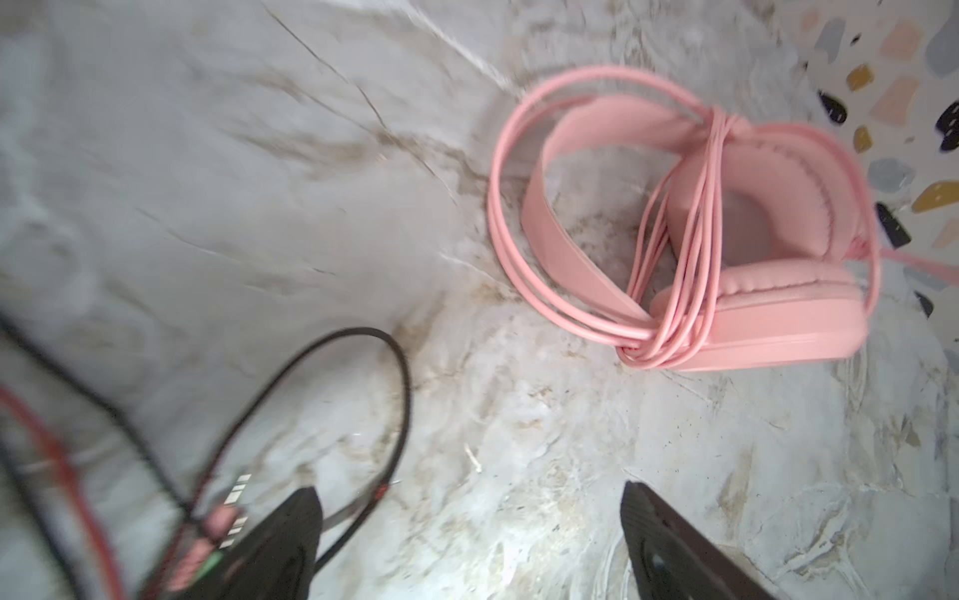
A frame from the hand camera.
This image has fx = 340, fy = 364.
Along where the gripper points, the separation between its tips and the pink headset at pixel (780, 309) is 0.081 m.
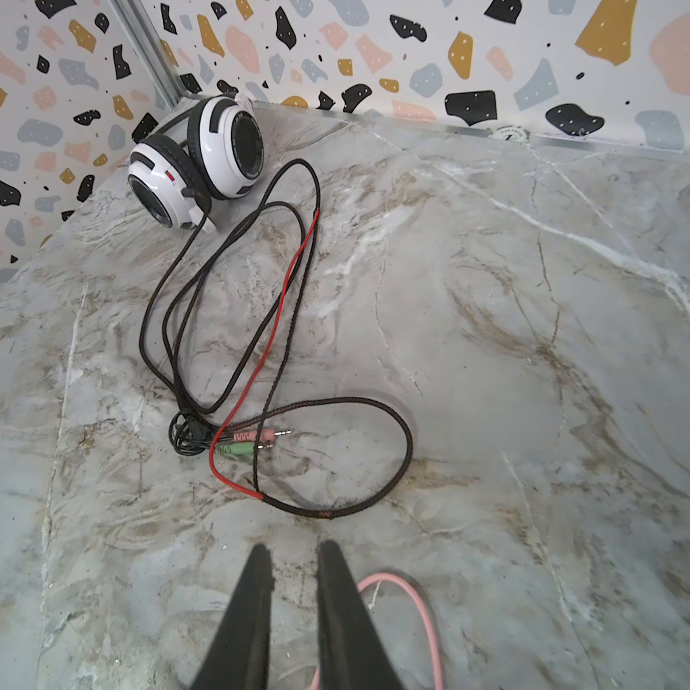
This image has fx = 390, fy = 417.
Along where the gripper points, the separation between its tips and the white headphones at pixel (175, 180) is 0.376 m.
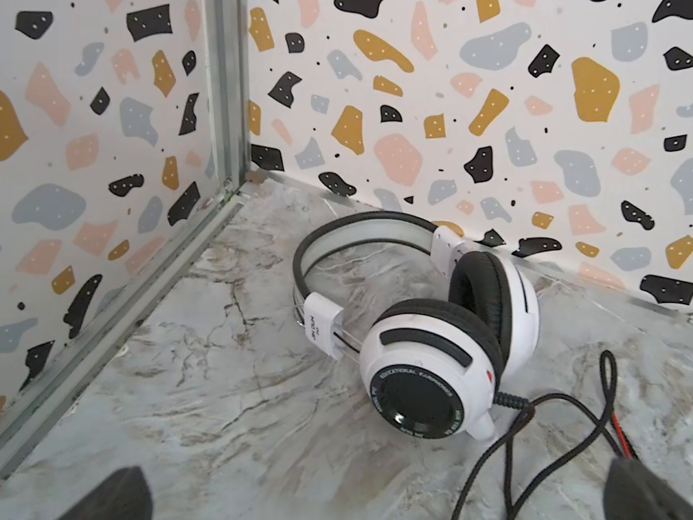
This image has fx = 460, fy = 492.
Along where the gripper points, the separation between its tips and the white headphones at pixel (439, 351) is 0.176 m.
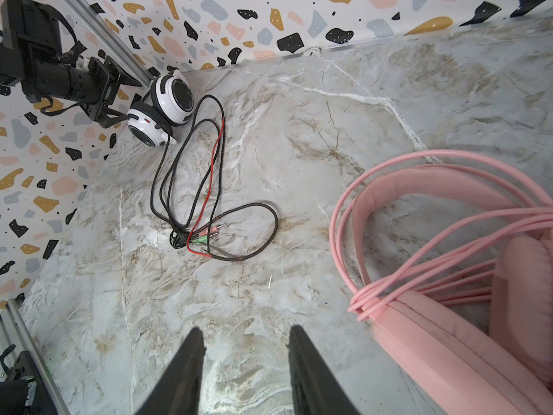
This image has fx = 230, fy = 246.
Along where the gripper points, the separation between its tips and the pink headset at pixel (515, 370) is 0.012 m.
